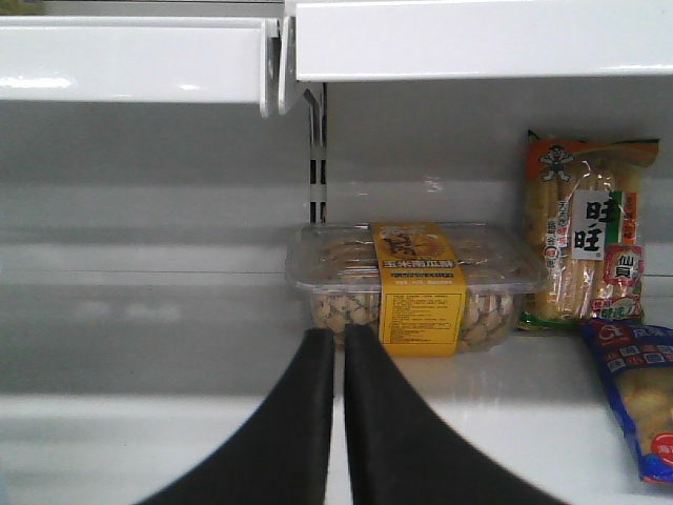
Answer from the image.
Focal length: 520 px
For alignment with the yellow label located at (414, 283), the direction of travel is right.
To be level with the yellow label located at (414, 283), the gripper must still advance 305mm.
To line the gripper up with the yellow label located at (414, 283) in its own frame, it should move 72mm to the right and 129mm down.
